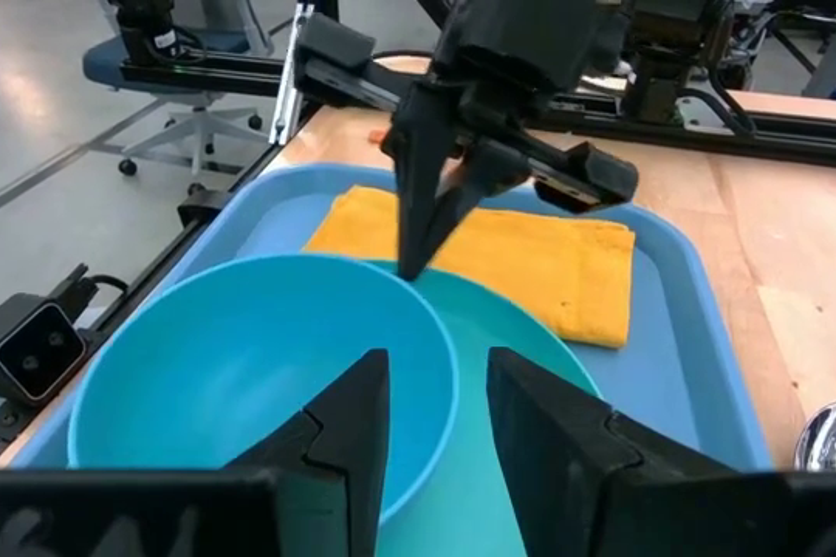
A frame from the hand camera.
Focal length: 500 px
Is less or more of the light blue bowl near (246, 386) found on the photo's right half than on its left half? less
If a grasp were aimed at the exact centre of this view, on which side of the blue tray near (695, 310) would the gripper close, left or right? left
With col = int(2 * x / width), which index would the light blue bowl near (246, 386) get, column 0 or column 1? column 0
